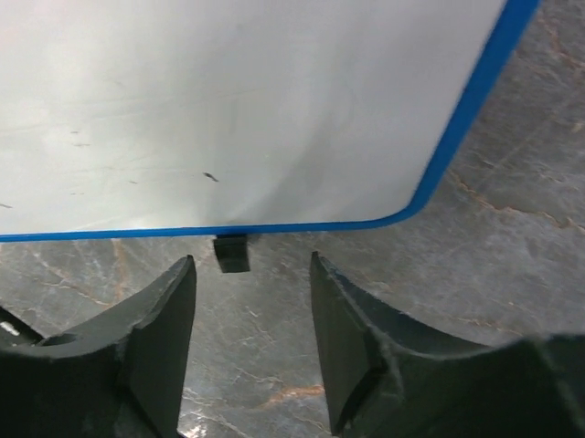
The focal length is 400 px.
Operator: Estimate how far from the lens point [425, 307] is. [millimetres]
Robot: About 202 millimetres
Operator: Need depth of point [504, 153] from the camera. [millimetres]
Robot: About 175 millimetres
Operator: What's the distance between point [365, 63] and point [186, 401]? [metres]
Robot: About 0.205 metres
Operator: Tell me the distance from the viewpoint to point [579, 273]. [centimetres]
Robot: About 19.6 centimetres
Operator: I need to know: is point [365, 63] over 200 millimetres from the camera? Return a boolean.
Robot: False
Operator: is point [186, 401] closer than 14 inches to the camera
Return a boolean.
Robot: True
